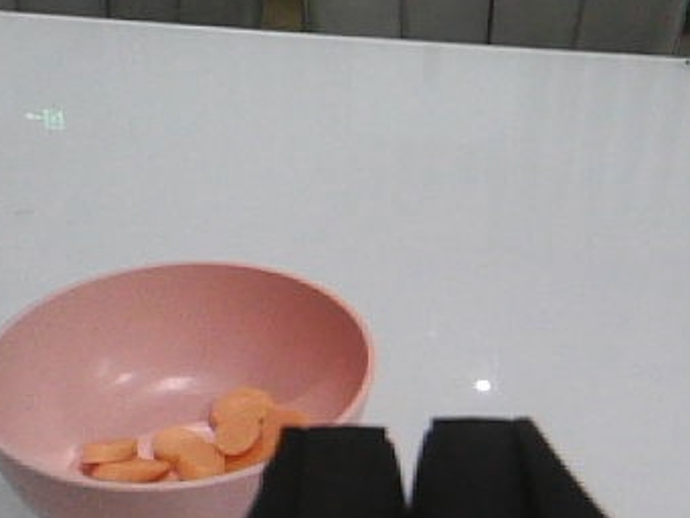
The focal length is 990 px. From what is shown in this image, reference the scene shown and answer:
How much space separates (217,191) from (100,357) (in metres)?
0.223

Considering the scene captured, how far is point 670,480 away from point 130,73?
0.554 metres

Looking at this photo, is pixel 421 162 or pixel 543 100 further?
pixel 543 100

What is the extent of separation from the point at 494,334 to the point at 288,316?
0.383 feet

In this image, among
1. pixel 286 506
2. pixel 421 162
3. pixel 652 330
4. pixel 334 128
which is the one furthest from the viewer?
pixel 334 128

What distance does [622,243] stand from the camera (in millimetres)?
561

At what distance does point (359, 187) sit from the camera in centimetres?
61.8

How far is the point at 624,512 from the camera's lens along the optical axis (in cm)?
37.0

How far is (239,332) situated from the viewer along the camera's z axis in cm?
41.3

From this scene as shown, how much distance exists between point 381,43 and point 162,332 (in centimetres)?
54.0

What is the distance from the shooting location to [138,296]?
40.5cm

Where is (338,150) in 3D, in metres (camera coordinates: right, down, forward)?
(-0.004, -0.073, 0.669)

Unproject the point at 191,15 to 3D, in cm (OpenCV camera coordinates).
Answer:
(-21.0, -33.4, 136.5)

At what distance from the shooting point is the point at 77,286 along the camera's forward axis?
39.9 centimetres

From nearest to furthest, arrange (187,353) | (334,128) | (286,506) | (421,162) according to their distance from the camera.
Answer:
(286,506)
(187,353)
(421,162)
(334,128)

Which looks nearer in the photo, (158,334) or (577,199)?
(158,334)

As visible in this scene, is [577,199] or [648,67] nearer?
[577,199]

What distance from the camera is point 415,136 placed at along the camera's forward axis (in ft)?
2.280

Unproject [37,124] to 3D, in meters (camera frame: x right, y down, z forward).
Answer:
(-0.211, -0.093, 0.693)

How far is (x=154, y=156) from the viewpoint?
650mm

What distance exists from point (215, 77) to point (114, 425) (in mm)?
449

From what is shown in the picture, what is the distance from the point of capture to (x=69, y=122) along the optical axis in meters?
0.699

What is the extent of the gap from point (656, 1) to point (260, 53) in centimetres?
58.1
